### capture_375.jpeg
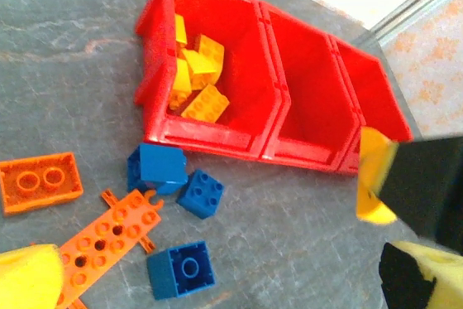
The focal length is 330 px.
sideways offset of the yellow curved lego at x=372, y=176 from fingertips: 9.5 centimetres right
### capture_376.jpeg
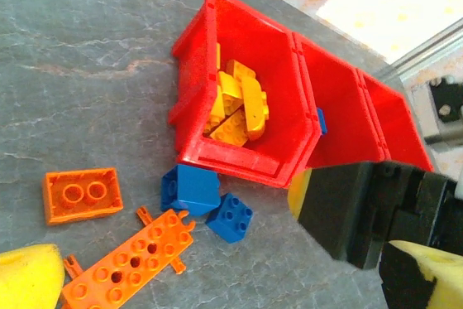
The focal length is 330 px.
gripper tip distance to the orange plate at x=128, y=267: 15.3 centimetres
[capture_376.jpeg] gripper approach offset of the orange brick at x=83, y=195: 11.5 centimetres
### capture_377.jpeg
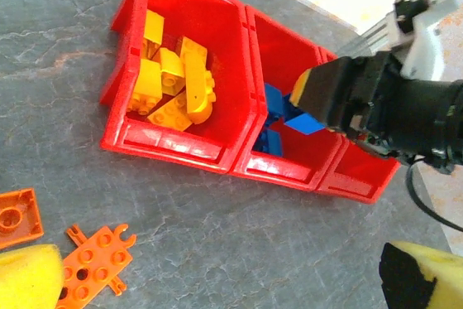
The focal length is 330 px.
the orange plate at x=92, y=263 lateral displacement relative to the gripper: 8.6 centimetres left
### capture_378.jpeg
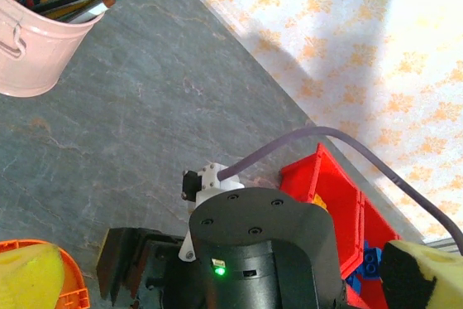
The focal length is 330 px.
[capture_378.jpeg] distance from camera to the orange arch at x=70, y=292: 26.2 centimetres
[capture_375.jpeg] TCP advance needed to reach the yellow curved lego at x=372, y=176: 10.2 centimetres
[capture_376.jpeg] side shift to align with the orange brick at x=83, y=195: 9.5 centimetres left
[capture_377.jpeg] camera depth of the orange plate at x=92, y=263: 21.9 centimetres
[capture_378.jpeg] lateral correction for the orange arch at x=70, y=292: Left
